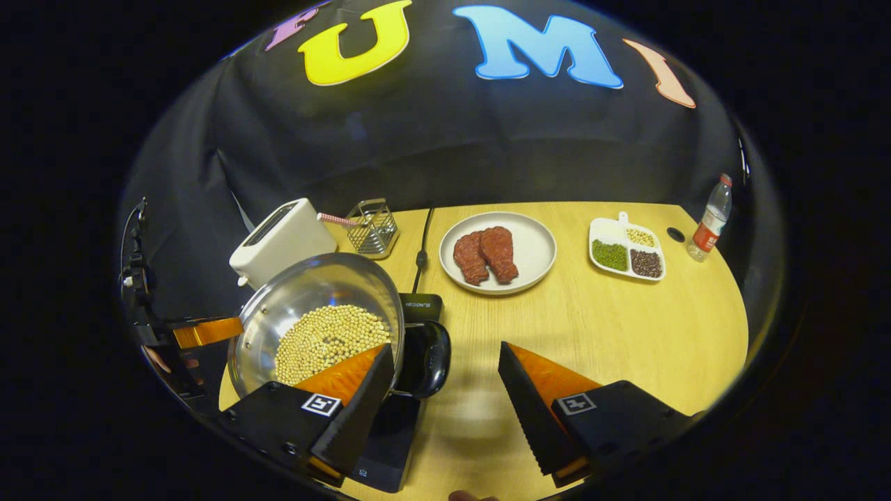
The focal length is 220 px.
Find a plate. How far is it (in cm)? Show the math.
Position in the image: (533, 237)
Opposite edges: (439, 253), (555, 253)
Span in the image = 555 - 439 = 116 px
Real span ≈ 20.7 cm
Depth = focal length * real span / span in the image = 220 * 20.7 / 116 = 39.3 cm
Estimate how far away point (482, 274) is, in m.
0.350
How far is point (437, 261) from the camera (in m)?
0.417
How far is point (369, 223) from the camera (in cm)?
39.6
